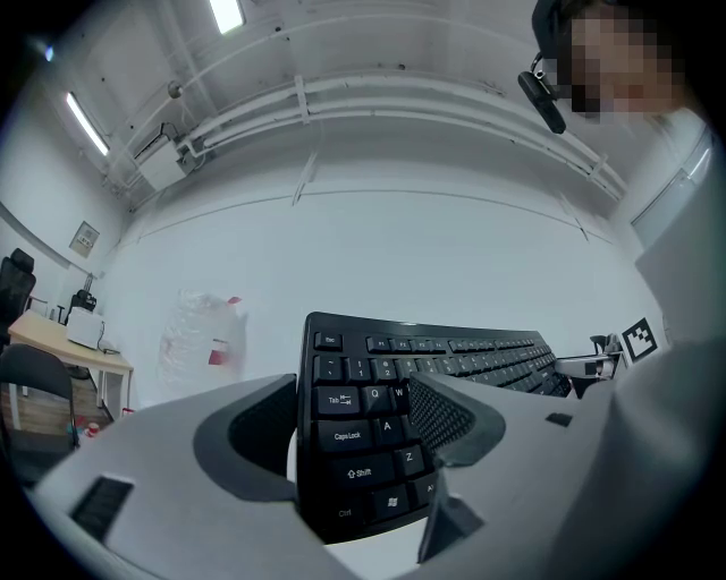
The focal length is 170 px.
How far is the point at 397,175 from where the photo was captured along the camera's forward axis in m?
1.172

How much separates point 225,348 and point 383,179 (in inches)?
53.31

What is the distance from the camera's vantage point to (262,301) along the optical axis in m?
0.769

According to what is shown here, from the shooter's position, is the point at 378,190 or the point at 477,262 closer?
the point at 477,262

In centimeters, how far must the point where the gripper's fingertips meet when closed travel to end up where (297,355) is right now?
65.2

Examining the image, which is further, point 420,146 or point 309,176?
point 420,146

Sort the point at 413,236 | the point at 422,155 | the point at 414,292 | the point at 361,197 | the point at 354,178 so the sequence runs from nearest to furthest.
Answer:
the point at 414,292 → the point at 413,236 → the point at 361,197 → the point at 354,178 → the point at 422,155

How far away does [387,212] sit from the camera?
0.950 metres

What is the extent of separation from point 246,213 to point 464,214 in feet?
4.900

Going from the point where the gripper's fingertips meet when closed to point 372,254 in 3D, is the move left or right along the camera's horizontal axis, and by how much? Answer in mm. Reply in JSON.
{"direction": "right", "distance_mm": 51}

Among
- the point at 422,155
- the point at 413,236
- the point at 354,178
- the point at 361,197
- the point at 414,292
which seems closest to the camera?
the point at 414,292

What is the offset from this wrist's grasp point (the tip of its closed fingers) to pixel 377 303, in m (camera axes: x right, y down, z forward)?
(0.063, 0.007, 0.621)

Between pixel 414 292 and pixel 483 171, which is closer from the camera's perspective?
pixel 414 292

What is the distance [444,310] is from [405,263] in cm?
28.4

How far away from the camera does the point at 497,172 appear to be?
1.191m

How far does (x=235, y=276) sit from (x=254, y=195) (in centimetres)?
77.3

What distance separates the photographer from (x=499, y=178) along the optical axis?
1.155m

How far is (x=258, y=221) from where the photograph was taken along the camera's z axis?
101.4cm

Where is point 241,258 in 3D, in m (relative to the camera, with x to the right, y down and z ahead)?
(-0.711, -0.180, 0.893)

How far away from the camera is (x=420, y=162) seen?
1.241 meters

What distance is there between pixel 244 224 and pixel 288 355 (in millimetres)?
952

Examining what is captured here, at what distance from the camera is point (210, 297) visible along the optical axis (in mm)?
554

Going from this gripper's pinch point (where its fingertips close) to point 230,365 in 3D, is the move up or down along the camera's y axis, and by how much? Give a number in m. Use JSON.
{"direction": "down", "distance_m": 0.294}

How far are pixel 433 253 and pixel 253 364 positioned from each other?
100.1 centimetres

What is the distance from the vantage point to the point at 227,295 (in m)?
0.799

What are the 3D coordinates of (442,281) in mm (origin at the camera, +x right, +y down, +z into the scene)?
(383, -35, 751)

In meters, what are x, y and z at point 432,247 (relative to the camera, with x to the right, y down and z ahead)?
(0.371, -0.214, 0.831)
